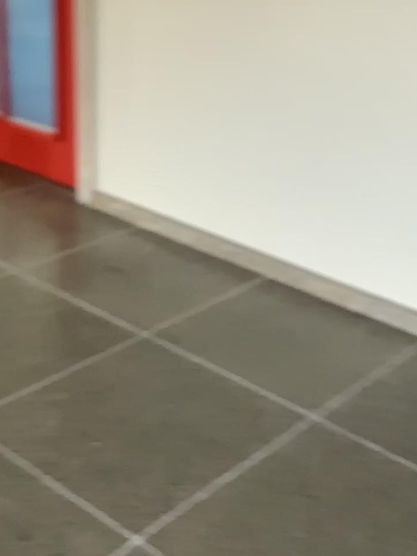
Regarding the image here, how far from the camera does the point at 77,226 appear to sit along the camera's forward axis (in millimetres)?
3840

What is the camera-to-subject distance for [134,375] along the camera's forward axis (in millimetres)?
2822

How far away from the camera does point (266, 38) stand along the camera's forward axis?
3.24 metres

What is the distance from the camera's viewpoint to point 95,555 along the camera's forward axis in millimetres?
2126

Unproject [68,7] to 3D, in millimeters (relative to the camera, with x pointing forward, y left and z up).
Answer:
(3803, 571, 1105)

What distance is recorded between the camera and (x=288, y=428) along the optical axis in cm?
260

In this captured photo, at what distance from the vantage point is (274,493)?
234cm

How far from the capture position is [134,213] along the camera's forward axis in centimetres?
394

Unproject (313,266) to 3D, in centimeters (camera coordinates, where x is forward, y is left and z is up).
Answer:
(338, -38, 4)

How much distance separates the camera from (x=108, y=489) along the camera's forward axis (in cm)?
233

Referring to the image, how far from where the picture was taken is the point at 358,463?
2466 mm

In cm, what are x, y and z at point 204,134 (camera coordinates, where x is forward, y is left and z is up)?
(358, 1, 55)
